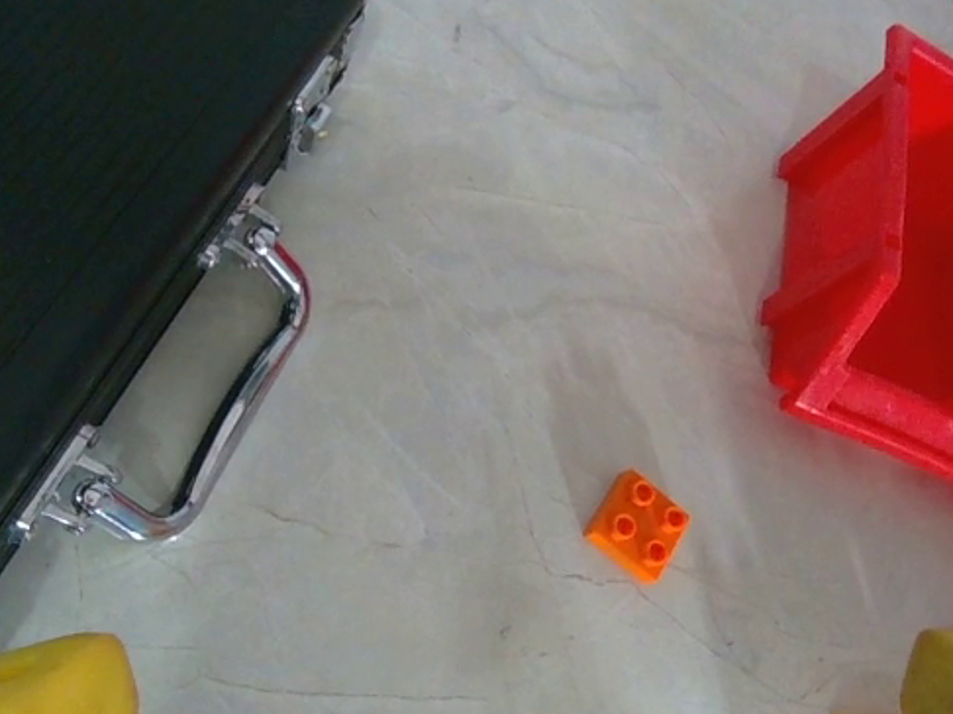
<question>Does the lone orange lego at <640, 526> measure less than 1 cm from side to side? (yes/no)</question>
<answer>No</answer>
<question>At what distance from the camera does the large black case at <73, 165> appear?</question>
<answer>20.4 cm</answer>
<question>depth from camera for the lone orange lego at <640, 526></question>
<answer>29.1 cm</answer>
